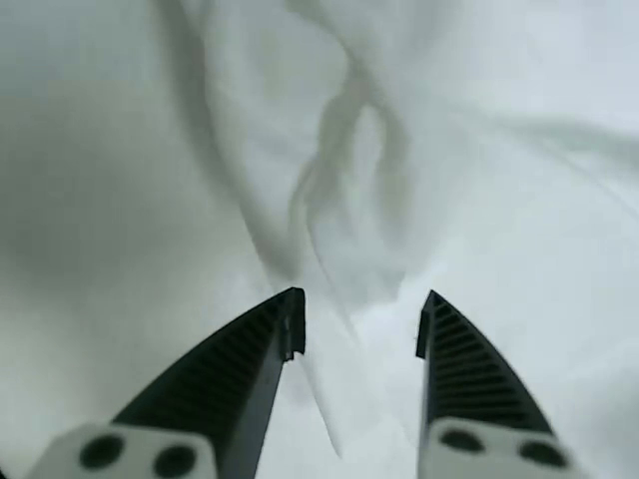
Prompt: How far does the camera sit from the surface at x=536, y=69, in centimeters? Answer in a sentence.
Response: The distance from the camera to the surface at x=536, y=69 is 12.7 centimeters.

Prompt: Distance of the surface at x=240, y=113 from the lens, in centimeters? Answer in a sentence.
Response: From where the picture was taken, the surface at x=240, y=113 is about 12.9 centimeters away.

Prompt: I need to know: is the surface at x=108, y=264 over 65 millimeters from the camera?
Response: Yes

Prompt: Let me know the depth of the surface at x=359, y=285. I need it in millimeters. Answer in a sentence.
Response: Seen from the camera, the surface at x=359, y=285 lies at a depth of 148 millimeters.

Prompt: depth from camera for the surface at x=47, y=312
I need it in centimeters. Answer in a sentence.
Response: The distance from the camera to the surface at x=47, y=312 is 14.8 centimeters.

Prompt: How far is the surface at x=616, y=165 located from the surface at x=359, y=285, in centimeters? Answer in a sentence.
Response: The actual distance between the surface at x=616, y=165 and the surface at x=359, y=285 is close to 8.6 centimeters.

